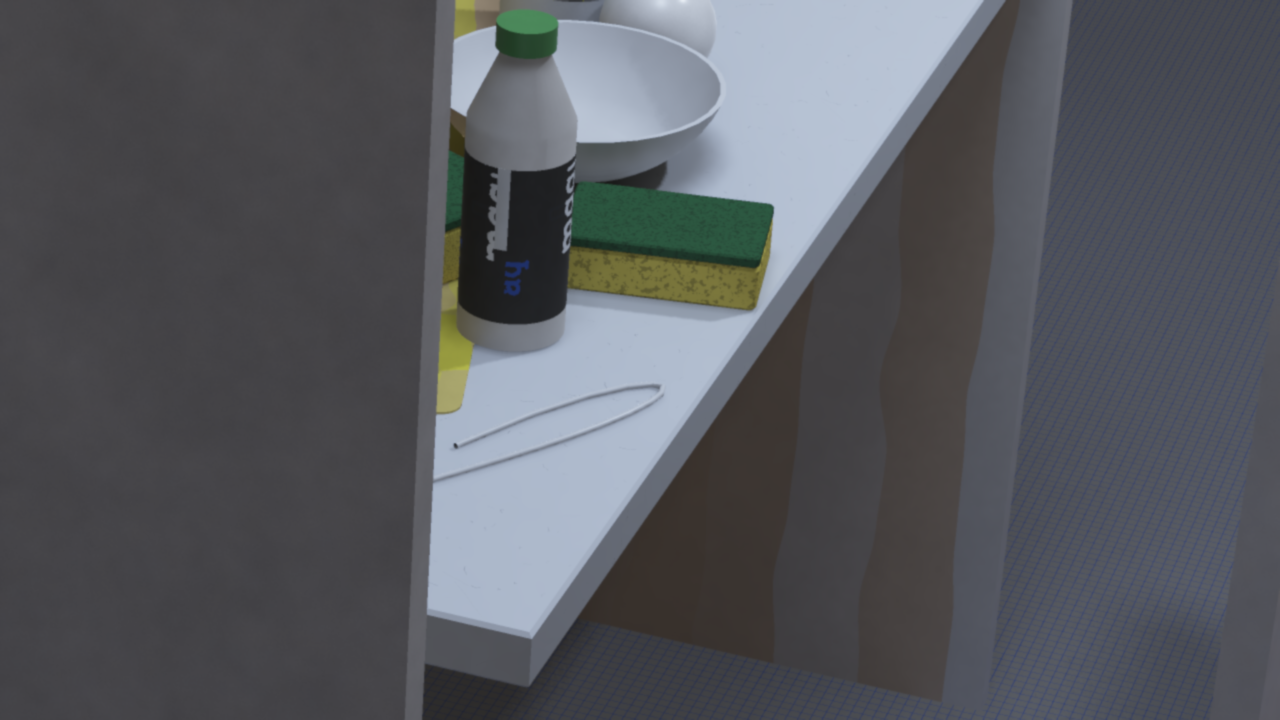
Find the depth of the spot at pixel (128, 15). Reply in plain English. -> I'd say 152 centimetres.
Find the depth of the bottle at (517, 193). Reply in plain English. -> I'd say 200 centimetres.
Find the depth of the sponge at (669, 245). Reply in plain English. -> I'd say 209 centimetres.
